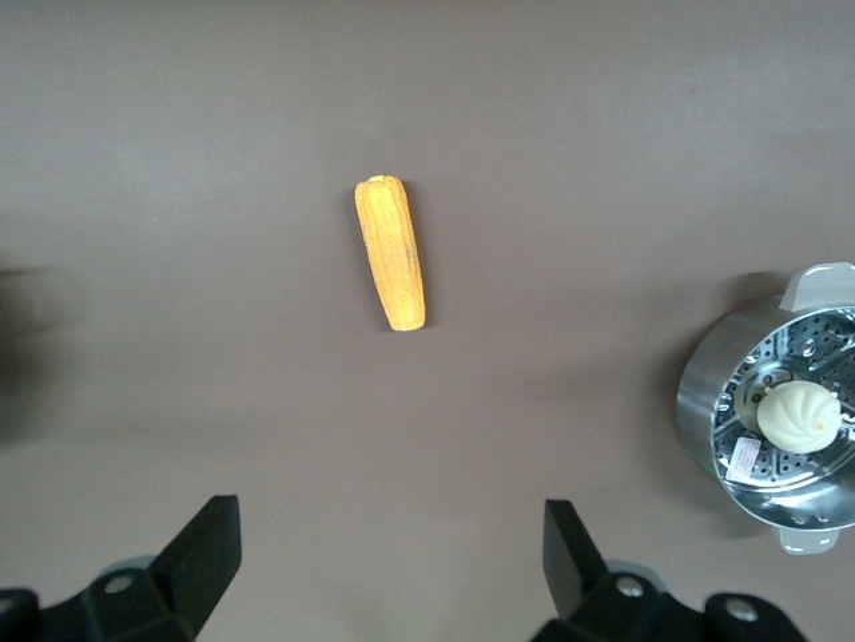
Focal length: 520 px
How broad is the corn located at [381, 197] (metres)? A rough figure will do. ~0.05 metres
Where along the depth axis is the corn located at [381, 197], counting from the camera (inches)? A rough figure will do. ~19 inches
